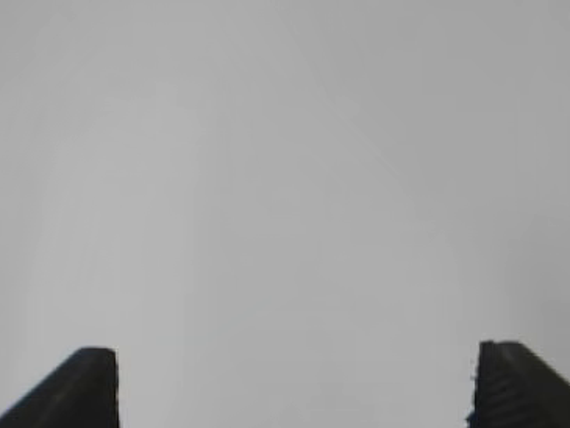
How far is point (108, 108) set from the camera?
0.478m

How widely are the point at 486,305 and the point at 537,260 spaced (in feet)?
0.161

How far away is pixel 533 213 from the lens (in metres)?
0.463

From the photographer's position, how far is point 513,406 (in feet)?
0.329

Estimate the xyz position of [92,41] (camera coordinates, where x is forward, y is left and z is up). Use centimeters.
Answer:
(51.5, 12.6, 11.3)

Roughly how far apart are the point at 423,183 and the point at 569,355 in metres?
0.132

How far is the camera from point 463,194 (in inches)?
18.35

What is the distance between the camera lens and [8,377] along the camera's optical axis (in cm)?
36.3

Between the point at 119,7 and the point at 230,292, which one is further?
the point at 119,7

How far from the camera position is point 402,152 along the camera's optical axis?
48.3 centimetres

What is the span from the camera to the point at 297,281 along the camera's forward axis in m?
0.413

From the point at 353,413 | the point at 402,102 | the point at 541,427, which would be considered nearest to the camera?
the point at 541,427

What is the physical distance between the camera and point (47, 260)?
405mm

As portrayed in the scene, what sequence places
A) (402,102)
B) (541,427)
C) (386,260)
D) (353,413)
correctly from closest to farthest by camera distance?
(541,427) → (353,413) → (386,260) → (402,102)

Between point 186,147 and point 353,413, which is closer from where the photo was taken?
point 353,413

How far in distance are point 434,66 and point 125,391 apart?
0.313 m

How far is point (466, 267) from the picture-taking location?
0.432m

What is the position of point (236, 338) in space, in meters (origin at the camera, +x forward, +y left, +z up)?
(0.388, 0.025, -0.063)

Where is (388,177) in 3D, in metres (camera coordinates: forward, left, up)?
(0.468, -0.063, 0.022)

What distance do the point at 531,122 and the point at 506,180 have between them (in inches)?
2.36

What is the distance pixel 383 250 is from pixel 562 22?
278 millimetres

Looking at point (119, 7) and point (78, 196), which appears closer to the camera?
point (78, 196)

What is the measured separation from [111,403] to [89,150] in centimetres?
35.9
